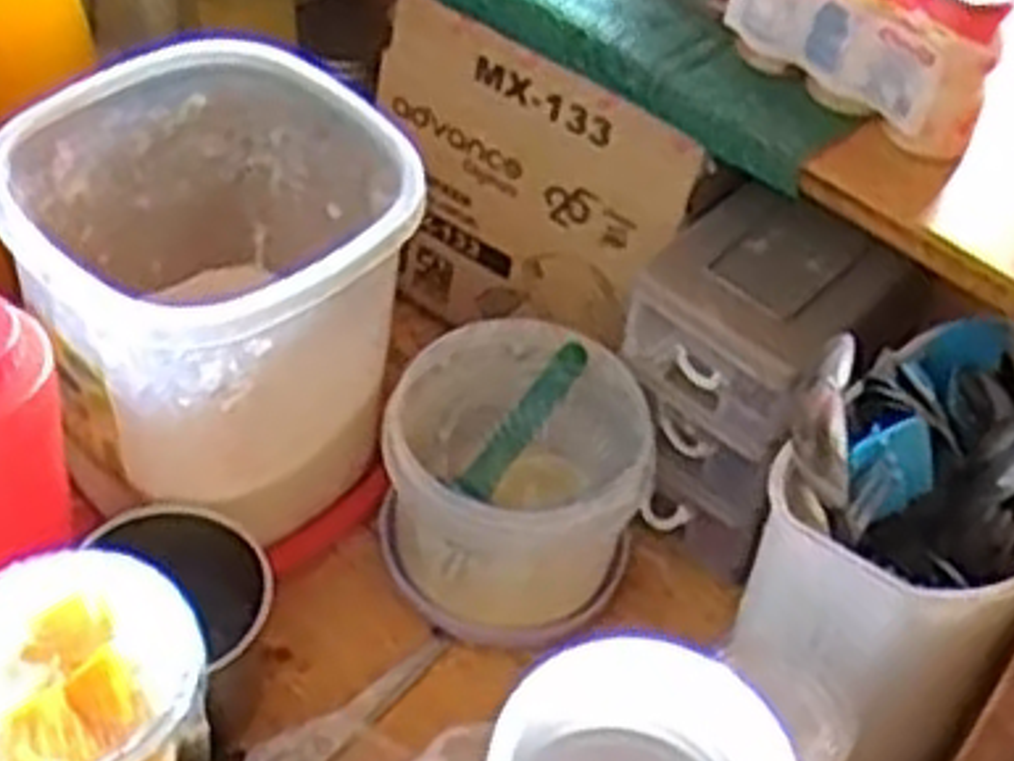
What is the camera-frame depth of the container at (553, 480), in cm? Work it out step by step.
Edges: (525, 317), (525, 643)
Actual span across the view ≈ 15.1 cm
Span in the image = 643 - 317 = 326 px
Focal length ≈ 1540 px
Depth = focal length · actual span / span in the image = 1540 · 15.1 / 326 = 71.3 cm
